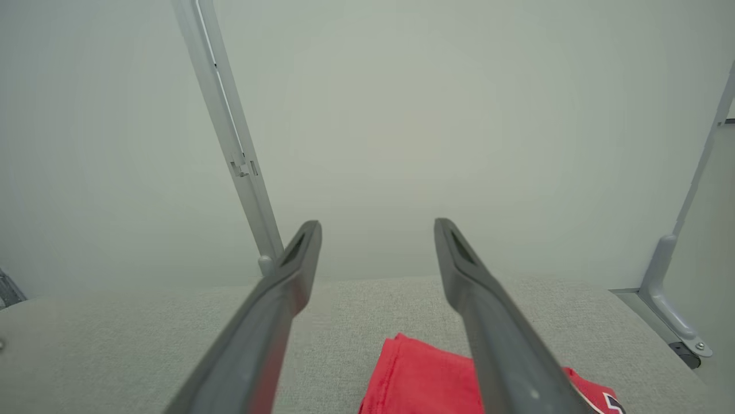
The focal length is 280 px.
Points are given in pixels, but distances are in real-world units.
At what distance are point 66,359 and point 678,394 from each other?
2.320 feet

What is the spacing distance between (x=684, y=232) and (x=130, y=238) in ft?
4.703

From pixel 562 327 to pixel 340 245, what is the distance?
514 millimetres

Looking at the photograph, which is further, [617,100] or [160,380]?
[617,100]

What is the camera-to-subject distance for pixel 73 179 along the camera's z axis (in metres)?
0.723

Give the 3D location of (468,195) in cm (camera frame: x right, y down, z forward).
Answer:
(23.2, -2.3, 65.2)

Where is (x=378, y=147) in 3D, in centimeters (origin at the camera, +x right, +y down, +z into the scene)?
(2.5, -12.7, 62.4)

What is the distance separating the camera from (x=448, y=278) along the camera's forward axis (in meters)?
0.090

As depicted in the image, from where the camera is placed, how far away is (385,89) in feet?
1.874

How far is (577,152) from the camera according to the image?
1.937ft

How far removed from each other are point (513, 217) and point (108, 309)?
0.818 m

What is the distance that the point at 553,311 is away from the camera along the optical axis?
353 mm

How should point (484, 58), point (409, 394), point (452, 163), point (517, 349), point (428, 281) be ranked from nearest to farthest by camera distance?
point (517, 349), point (409, 394), point (428, 281), point (484, 58), point (452, 163)

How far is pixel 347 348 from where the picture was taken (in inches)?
12.94

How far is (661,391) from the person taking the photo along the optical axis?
0.251 m

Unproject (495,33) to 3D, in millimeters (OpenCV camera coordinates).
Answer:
(236, -317, 514)

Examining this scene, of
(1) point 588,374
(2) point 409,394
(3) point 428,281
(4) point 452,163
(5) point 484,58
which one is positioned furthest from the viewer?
(4) point 452,163

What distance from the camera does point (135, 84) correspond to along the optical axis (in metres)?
0.607

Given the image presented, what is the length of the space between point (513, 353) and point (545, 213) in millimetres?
703

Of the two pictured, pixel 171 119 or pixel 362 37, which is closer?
pixel 362 37

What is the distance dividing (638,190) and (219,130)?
949 mm

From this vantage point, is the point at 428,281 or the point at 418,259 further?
the point at 418,259

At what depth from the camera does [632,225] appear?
0.649 m
